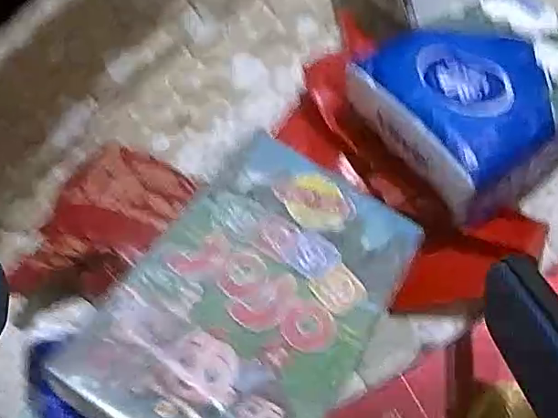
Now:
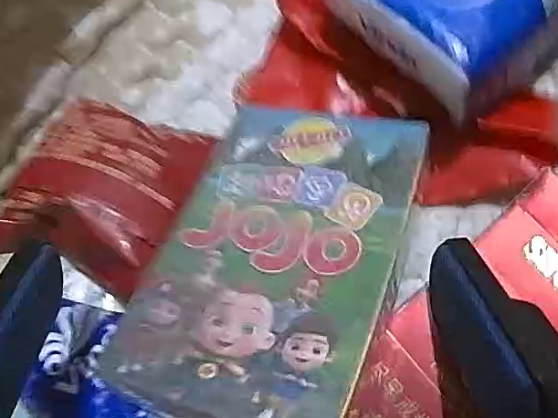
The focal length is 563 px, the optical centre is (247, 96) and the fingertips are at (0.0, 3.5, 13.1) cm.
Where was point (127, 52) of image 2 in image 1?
[158, 97]
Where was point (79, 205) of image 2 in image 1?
[123, 255]
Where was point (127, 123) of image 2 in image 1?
[170, 176]
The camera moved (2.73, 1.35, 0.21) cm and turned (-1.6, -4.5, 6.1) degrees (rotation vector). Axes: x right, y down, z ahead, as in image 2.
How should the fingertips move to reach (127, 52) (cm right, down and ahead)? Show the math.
Match in image 1: (158, 97)
Lens distortion: small
Without the rotation = (158, 97) rotated by (1.6, 4.5, -6.1) degrees = (203, 88)
Disparity in x = 203 - 127 = 76 px
Pixels from centre = 203 - 247 = -44 px
Depth = (focal length * move right - pixels from centre * move ahead) / disparity = (563 * 2.73 - (-44) * 0.21) / 76 = (1536.99 - (-9.24)) / 76 = 1546.23 / 76 = 20.3 cm
Right of the camera = (x - centre x) * depth / focal length = (127 - 247) * 20.3 / 563 = -4.3 cm
Down from the camera = (y - centre y) * depth / focal length = (52 - 96) * 20.3 / 563 = -1.6 cm
From the fingertips = (right, down, depth) - fingertips = (-4.3, -1.6, 20.3) - (0.0, 3.5, 13.1) = (-4.3, -5.1, 7.2) cm
If I closed now, would that point be between the fingertips? no
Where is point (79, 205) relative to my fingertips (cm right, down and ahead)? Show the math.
Match in image 1: (123, 255)
Lens distortion: small
Without the rotation = (123, 255) rotated by (1.6, 4.5, -6.1) degrees = (186, 246)
Disparity in x = 186 - 79 = 107 px
Pixels from centre = 186 - 247 = -61 px
Depth = (focal length * move right - pixels from centre * move ahead) / disparity = (563 * 2.73 - (-61) * 0.21) / 107 = (1536.99 - (-12.81)) / 107 = 1549.8 / 107 = 14.5 cm
Right of the camera ≈ -4.5 cm
Down from the camera ≈ 3.0 cm
From the fingertips = (right, down, depth) - fingertips = (-4.5, 3.0, 14.5) - (0.0, 3.5, 13.1) = (-4.5, -0.5, 1.4) cm
If I closed now, would that point be between the fingertips? no
